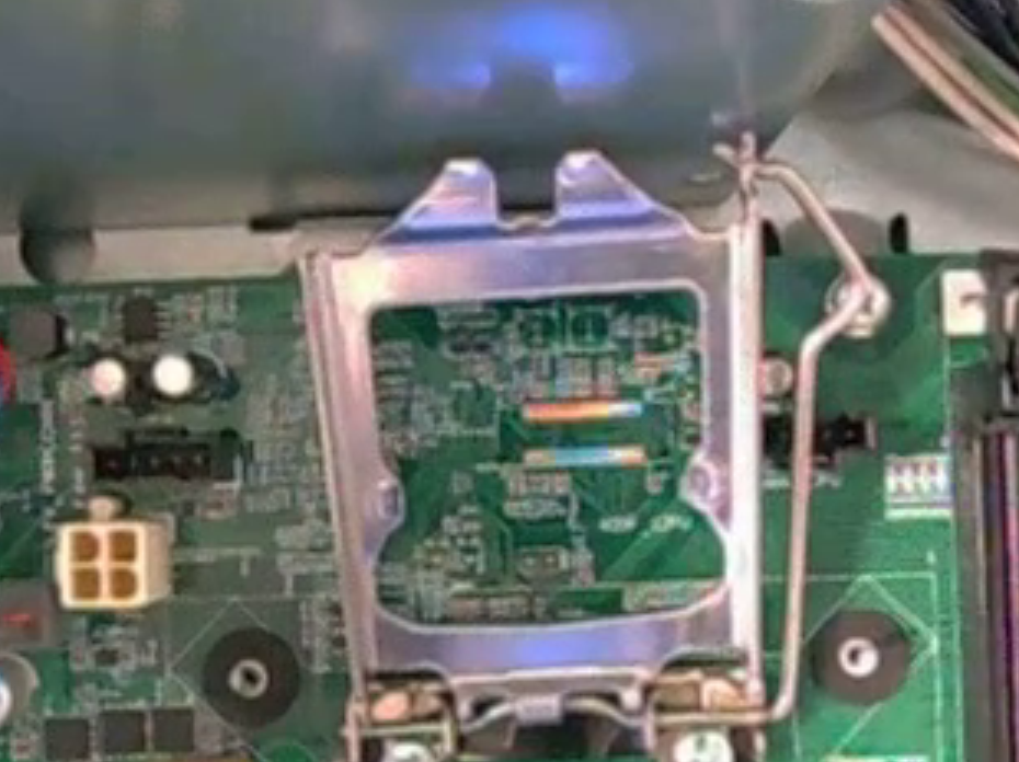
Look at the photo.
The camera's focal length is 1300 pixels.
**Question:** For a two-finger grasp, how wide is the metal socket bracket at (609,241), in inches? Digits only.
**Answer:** 1.9

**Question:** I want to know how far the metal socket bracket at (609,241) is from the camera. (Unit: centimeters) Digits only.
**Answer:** 13.7

